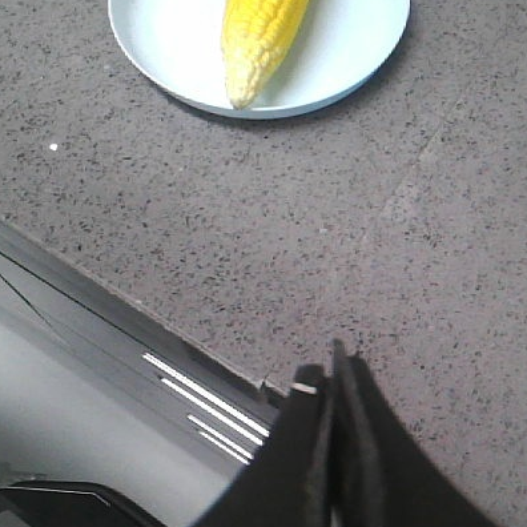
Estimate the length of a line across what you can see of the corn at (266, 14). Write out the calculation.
Physical size: about 4.3 cm
Edges: (226, 4), (299, 23)
Size in pixels = sqrt((299 - 226)^2 + (23 - 4)^2) = 75 px
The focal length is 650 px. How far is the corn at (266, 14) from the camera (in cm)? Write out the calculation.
Distance = focal length * physical size / size in pixels = 650 * 4.3 / 75 = 37.3 cm
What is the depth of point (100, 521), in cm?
101.4
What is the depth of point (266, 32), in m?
0.36
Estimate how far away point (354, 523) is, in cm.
7.9
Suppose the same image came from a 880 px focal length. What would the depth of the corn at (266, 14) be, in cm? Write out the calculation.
Distance = focal length * physical size / size in pixels = 880 * 4.3 / 75 = 50.5 cm
